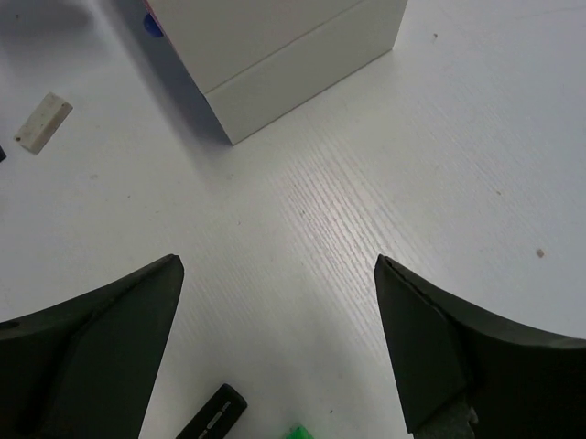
### The spot at pixel x=182, y=101 farther than the spot at pixel x=446, y=347 by?
24.2 centimetres.

### Hey, which is nearer the camera, the spot at pixel x=322, y=58 or the spot at pixel x=88, y=189?
The spot at pixel x=322, y=58.

### how far is the spot at pixel x=88, y=189 from the spot at pixel x=322, y=58 in real life
22.9 centimetres.

### Find the distance between the spot at pixel x=375, y=179 and the camera.
29.7 centimetres.

### How far does the spot at pixel x=446, y=347 sit from the spot at pixel x=182, y=101?
31.2 centimetres.

